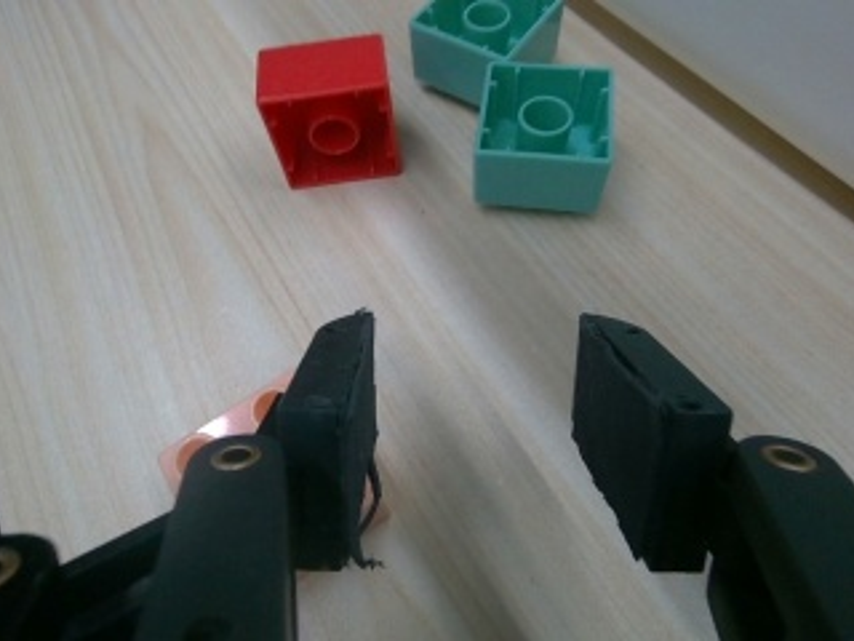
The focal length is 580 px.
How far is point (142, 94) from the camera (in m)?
0.185
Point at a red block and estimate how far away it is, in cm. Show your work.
Location: (321, 78)
Endpoints: (316, 44), (335, 179)
Apparent span = √((335 − 316)² + (179 − 44)²) = 136 px
True span ≈ 3.4 cm
Depth = focal length × true span / apparent span = 580 × 3.4 / 136 = 14.5 cm
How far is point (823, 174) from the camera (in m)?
0.153
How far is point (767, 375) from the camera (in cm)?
12.9
